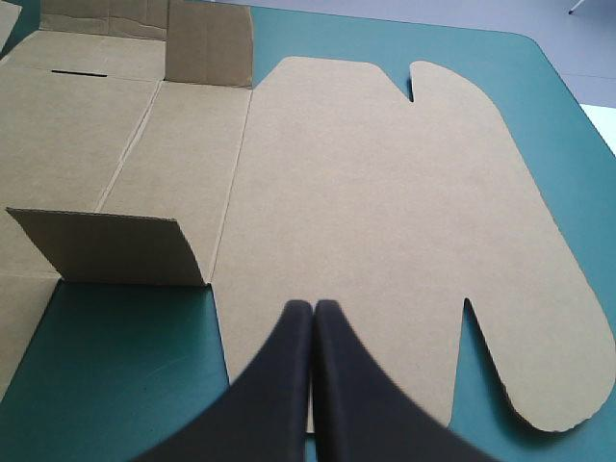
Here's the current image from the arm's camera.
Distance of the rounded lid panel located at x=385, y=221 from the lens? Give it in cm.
Approximately 39.7 cm

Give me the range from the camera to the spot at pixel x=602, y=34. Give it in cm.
Approximately 214.8 cm

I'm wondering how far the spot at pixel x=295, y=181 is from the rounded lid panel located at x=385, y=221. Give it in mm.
Approximately 88 mm

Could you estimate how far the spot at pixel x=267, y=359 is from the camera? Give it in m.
Approximately 0.089 m

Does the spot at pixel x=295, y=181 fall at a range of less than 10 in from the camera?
No

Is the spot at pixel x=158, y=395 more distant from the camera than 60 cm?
No

